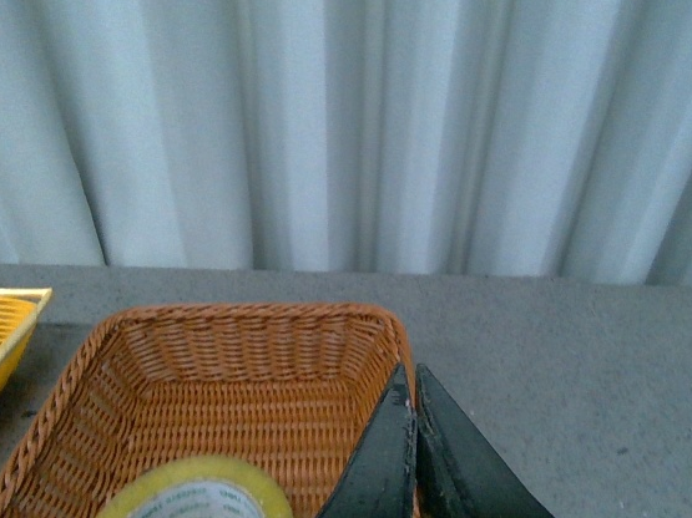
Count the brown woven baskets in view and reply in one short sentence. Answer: There is one brown woven basket.
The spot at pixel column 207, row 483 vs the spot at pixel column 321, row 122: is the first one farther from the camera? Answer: no
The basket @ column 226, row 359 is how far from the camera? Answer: Close to 0.409 meters.
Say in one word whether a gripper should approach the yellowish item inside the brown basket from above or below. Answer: Above
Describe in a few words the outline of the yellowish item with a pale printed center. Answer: Round, like a disc
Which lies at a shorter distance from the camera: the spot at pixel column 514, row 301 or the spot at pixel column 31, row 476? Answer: Pretty sure it's the spot at pixel column 31, row 476.
